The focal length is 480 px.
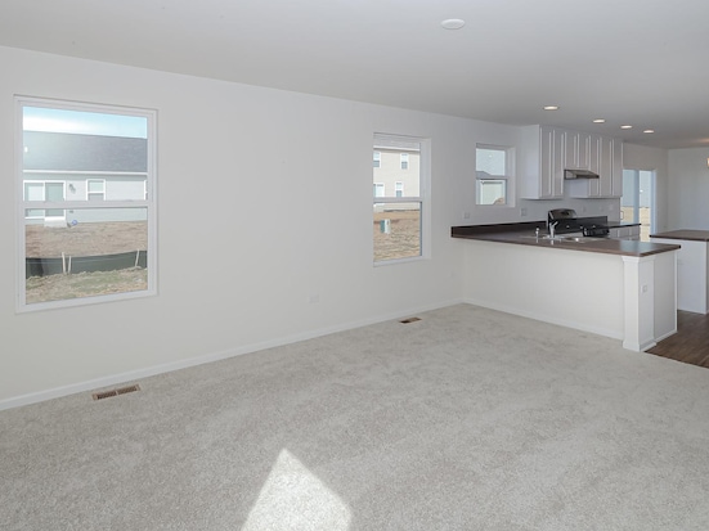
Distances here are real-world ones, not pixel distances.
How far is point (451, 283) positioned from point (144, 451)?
411cm

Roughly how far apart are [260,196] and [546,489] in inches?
123

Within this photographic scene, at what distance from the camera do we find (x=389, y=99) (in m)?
4.71

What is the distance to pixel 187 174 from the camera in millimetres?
3847

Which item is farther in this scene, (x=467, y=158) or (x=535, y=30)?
(x=467, y=158)

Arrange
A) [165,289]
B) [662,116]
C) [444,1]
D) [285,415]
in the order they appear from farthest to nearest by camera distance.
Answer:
[662,116] → [165,289] → [285,415] → [444,1]

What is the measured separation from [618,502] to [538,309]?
331 cm

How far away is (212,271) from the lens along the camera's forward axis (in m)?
4.04

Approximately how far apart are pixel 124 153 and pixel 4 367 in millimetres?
1658

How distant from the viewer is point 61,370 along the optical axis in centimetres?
344

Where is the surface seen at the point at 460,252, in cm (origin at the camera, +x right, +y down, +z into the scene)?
(132, -16, 599)

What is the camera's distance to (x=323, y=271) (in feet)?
15.5

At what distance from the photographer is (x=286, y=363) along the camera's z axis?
13.1 feet

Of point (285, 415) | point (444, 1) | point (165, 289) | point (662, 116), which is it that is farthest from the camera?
point (662, 116)

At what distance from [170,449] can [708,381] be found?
142 inches

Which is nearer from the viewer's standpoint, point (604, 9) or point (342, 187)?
point (604, 9)

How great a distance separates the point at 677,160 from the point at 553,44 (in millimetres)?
8474

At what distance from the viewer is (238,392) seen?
11.2ft

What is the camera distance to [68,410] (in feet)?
10.5

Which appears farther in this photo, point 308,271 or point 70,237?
point 308,271

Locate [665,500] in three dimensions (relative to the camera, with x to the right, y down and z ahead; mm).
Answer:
(1354, 1023, 2064)

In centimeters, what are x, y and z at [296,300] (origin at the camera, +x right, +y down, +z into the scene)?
(-54, 32, 456)

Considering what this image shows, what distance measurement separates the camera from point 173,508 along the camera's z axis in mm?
2133
